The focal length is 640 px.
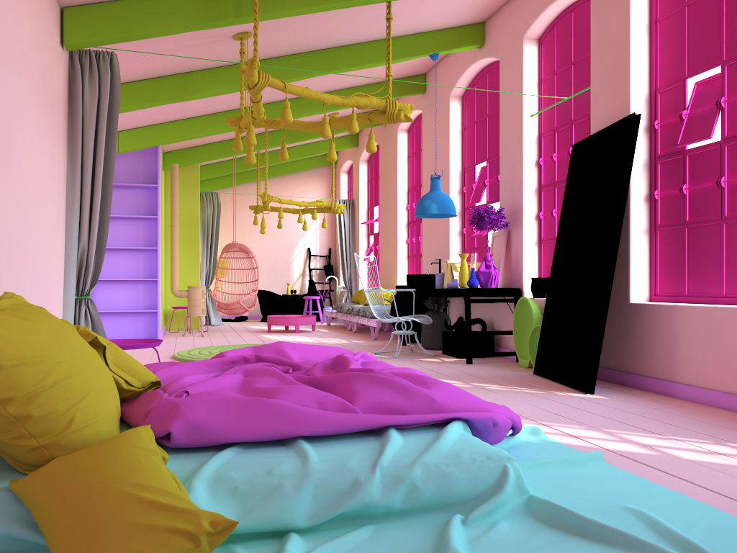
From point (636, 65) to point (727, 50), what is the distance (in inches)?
31.9

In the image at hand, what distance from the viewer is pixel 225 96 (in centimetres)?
831

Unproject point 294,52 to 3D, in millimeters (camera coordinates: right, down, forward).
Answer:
(-837, -2628, 7243)

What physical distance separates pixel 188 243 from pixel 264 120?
19.9 ft

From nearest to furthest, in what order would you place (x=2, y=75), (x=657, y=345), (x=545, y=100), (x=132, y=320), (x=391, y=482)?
(x=391, y=482) < (x=2, y=75) < (x=657, y=345) < (x=545, y=100) < (x=132, y=320)

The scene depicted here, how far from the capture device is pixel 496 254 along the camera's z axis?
7503 mm

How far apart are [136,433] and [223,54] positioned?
548 centimetres

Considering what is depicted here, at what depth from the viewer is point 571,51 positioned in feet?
21.5

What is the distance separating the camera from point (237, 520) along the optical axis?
2091 millimetres

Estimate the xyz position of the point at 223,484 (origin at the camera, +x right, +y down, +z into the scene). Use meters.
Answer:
(-0.49, 0.68, 2.17)

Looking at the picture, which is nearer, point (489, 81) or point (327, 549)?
point (327, 549)

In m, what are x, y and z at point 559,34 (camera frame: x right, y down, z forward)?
(2.02, -2.64, 6.75)

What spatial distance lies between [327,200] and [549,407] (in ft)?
39.4

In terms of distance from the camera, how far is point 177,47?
6.18m

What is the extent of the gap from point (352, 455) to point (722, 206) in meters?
3.71

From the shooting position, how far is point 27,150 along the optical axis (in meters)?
3.81

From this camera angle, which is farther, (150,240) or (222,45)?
(150,240)

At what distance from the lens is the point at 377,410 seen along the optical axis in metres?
2.75

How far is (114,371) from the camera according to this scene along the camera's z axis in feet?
9.56

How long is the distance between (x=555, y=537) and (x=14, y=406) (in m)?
1.84

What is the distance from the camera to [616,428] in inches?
150

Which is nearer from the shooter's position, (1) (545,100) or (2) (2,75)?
(2) (2,75)

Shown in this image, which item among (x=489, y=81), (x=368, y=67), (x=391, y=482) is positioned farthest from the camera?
(x=489, y=81)
